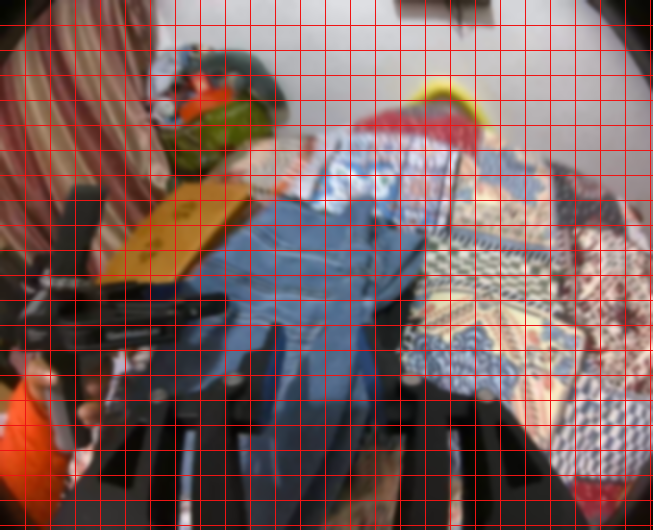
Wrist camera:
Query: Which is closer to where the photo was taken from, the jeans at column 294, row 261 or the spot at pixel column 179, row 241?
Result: The jeans at column 294, row 261.
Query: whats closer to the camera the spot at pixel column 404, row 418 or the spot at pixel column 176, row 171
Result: The spot at pixel column 404, row 418.
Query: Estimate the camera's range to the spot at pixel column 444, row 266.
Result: About 0.248 meters.
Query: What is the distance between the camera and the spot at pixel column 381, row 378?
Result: About 0.080 meters.
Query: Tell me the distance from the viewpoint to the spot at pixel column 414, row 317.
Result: About 0.208 meters.
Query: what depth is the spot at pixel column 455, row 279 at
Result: About 0.221 meters.
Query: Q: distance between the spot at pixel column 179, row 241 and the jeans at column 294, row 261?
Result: About 0.365 meters.
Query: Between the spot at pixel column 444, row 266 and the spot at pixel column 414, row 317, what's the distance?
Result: About 0.080 meters.
